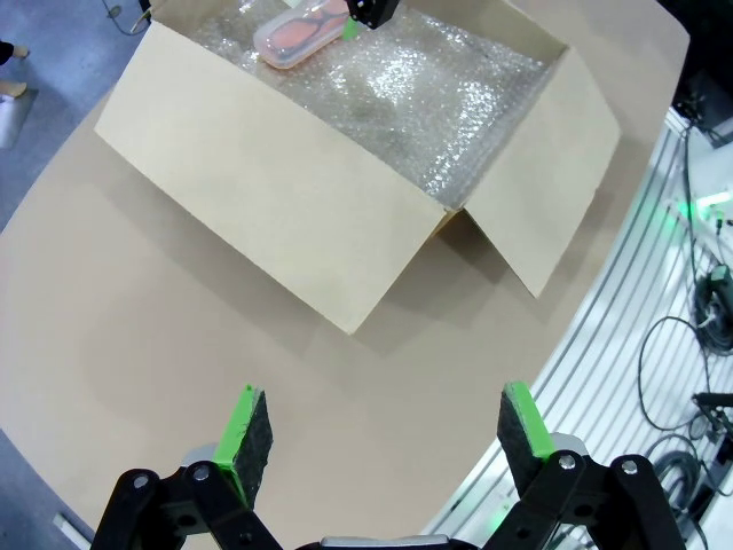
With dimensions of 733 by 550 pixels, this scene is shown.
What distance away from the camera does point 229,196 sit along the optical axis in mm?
339

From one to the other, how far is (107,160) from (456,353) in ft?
1.43

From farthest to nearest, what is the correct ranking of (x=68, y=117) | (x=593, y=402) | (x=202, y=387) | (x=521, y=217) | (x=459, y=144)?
(x=68, y=117), (x=593, y=402), (x=459, y=144), (x=202, y=387), (x=521, y=217)

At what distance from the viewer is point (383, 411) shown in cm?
38.6

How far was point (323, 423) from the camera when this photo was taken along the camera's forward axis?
379 millimetres

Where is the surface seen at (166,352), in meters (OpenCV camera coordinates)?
(-0.196, 0.070, 0.374)

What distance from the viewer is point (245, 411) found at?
0.392ft

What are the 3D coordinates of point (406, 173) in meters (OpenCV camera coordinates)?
(0.040, -0.106, 0.399)

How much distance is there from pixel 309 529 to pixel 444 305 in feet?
0.87

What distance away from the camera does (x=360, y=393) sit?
38.6cm

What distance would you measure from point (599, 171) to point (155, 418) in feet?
1.71

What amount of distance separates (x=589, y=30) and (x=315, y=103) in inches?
17.39

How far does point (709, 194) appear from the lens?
0.59 metres

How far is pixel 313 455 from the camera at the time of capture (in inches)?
14.71

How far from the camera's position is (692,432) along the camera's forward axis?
1.841 ft

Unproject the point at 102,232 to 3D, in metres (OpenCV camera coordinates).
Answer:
(-0.283, -0.053, 0.383)

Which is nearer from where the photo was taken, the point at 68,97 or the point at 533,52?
the point at 533,52

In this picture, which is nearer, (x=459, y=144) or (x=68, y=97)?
(x=459, y=144)

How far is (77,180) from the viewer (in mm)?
387

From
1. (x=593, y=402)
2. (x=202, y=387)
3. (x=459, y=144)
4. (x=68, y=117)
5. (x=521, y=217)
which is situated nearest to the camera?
(x=521, y=217)

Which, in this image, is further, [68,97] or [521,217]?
[68,97]

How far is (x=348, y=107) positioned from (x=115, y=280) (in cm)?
30.4

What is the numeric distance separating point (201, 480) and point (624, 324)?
0.66 m
